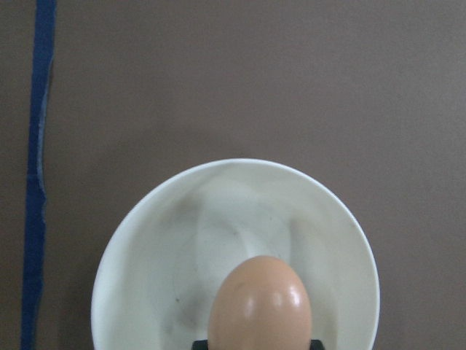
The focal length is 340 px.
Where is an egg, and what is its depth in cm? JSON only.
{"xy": [259, 306], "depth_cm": 14.2}
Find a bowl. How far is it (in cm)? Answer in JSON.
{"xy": [182, 240], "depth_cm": 17.6}
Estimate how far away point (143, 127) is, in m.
0.18
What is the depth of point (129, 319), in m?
0.16
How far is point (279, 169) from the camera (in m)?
0.17
